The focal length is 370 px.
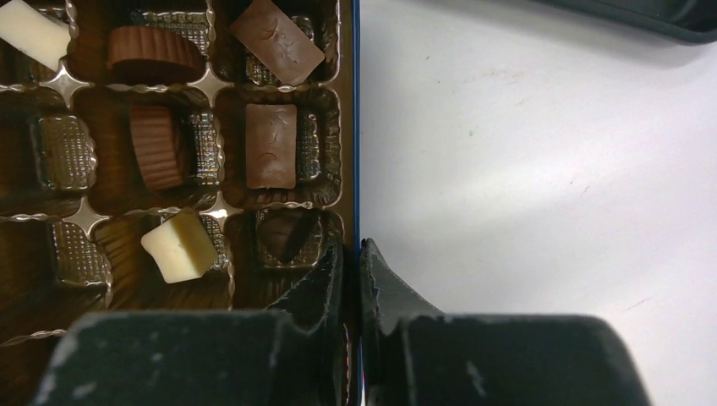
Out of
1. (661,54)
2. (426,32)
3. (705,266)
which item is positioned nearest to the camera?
(426,32)

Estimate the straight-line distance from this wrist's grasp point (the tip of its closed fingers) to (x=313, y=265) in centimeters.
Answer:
3.4

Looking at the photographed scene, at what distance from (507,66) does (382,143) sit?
0.078 m

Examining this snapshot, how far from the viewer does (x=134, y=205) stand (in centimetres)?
14.0

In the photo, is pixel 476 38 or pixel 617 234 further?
pixel 617 234

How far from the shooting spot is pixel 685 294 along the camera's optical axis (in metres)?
0.235

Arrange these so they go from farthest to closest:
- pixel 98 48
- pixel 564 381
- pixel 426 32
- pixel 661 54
pixel 661 54
pixel 426 32
pixel 98 48
pixel 564 381

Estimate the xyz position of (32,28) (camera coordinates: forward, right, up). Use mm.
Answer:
(119, -106, 57)

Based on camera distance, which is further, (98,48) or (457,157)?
(457,157)

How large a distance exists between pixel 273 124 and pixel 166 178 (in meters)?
0.048

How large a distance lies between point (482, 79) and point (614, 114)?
0.084 m

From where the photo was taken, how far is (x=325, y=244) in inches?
6.79

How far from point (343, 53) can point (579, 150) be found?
15.5 cm

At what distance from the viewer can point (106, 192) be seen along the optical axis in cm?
13.4

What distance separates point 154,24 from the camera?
150 mm

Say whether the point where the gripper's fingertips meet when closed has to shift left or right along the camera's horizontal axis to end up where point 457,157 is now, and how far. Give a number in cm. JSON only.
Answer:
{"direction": "right", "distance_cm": 5.4}

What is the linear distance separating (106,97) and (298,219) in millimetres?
84

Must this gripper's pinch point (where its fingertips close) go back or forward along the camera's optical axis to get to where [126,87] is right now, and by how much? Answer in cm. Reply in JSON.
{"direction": "back", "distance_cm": 2.2}

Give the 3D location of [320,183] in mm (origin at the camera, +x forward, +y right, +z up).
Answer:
(164, -16, 10)

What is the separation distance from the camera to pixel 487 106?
19.0 cm

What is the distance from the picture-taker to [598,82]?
0.656ft

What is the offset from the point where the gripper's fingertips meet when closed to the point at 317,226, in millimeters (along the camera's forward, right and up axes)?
(19, -16, 7)

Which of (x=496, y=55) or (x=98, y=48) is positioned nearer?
(x=98, y=48)

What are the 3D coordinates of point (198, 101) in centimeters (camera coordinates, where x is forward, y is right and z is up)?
(14.0, -6.1, 4.0)

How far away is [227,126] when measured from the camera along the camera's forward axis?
0.442 ft

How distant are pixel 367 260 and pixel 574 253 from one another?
160mm

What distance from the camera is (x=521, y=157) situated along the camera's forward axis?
0.198 meters
